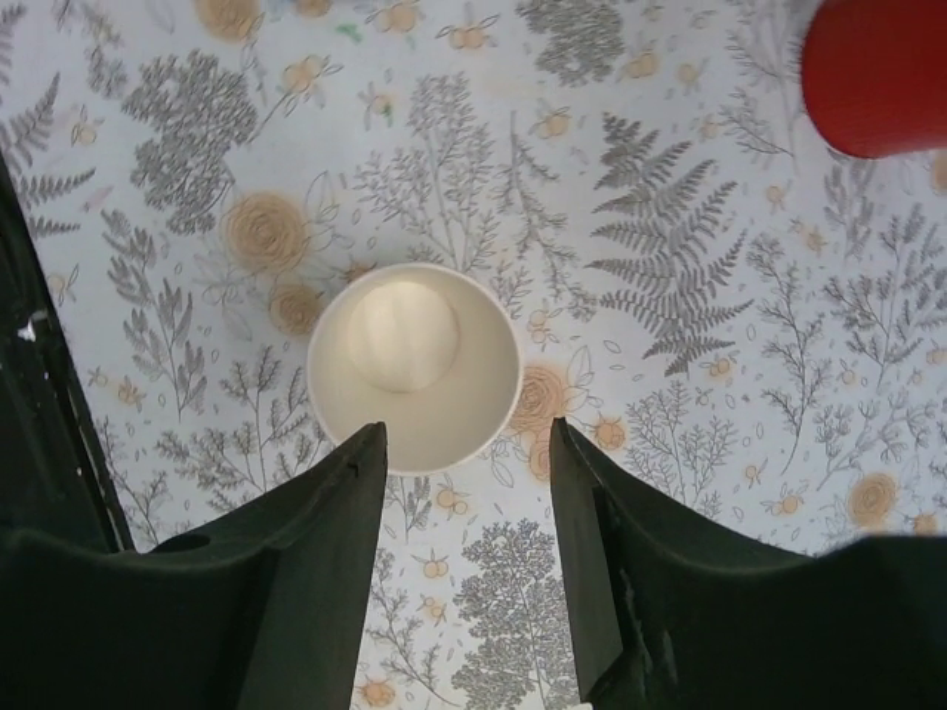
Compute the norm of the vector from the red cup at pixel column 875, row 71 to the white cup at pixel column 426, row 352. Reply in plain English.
Estimated: 26.9 centimeters.
